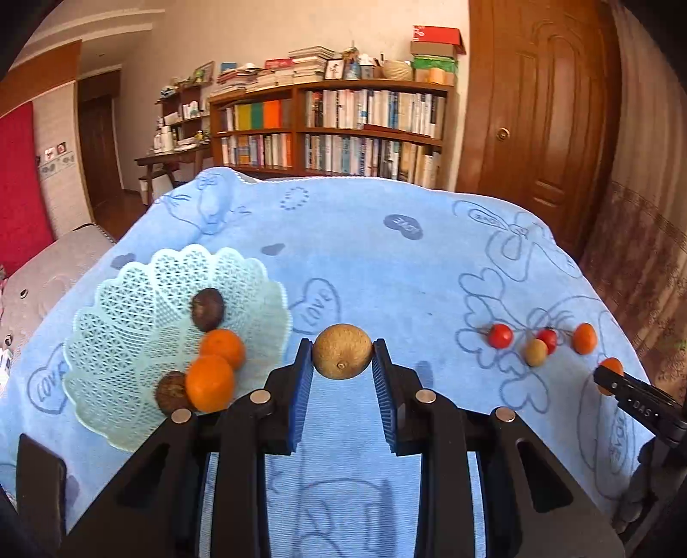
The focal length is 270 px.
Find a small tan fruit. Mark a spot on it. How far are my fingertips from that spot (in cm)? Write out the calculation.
Where the fingertips would meet: at (340, 350), depth ≈ 13.1 cm
Small tan fruit: at (342, 351), depth ≈ 10.7 cm
Ahead = object depth − fingertip depth = 10.7 − 13.1 = -2.4 cm
Right of the fingertips ≈ 0.1 cm
Down from the fingertips ≈ -0.5 cm
Straight-line distance = √(ahead² + right² + down²) = √((-2.4)² + 0.1² + (-0.5)²) = 2.5 cm
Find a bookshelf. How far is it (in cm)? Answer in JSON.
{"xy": [296, 128], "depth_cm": 128.6}
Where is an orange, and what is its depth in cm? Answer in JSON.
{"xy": [208, 374], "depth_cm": 15.9}
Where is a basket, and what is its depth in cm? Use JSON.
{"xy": [137, 334], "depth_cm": 20.9}
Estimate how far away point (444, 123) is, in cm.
96.9
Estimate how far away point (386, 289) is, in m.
0.298
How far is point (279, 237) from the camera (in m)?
0.377
